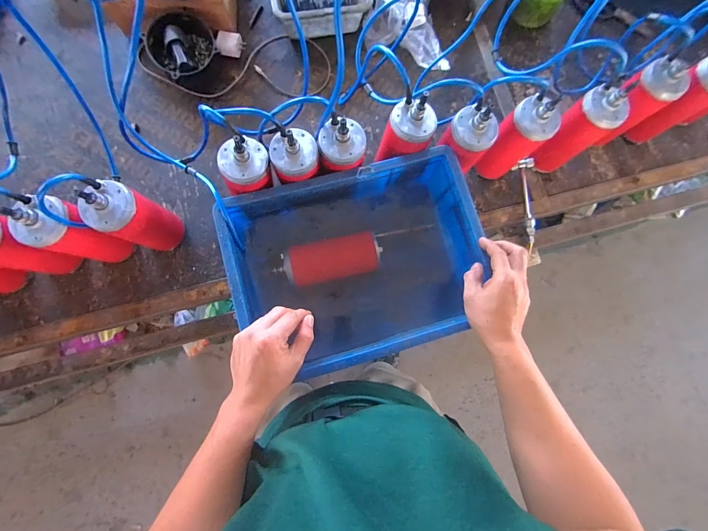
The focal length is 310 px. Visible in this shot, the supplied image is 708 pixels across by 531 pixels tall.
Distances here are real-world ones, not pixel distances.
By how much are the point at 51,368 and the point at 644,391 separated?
198.9 cm

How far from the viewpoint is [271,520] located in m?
0.260

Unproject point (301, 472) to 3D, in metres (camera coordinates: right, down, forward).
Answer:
(-0.052, 0.204, 0.311)

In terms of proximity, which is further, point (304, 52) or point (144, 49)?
point (144, 49)

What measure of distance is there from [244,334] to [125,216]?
0.813 feet

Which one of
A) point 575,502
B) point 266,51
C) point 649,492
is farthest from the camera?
point 649,492

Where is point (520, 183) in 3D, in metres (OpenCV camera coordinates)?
(0.353, -0.175, 0.668)

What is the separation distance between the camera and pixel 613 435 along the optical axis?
51.42 inches

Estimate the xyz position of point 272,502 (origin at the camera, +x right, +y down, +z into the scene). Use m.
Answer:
(-0.074, 0.214, 0.283)

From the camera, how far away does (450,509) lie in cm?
24.4

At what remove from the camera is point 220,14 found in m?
0.609

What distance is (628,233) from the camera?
4.648 ft

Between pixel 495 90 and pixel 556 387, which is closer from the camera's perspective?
pixel 495 90

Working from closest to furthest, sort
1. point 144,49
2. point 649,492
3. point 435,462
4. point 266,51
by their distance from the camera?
point 435,462 → point 144,49 → point 266,51 → point 649,492

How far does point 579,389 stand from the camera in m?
1.351

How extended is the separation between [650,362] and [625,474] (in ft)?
1.566

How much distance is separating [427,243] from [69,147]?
0.728 meters

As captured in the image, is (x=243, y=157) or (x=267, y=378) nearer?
(x=267, y=378)

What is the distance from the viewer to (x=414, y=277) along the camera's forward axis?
594 millimetres

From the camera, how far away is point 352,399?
461 mm

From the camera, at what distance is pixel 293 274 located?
544 mm

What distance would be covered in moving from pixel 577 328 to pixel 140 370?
1877 mm

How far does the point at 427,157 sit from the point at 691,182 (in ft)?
5.130
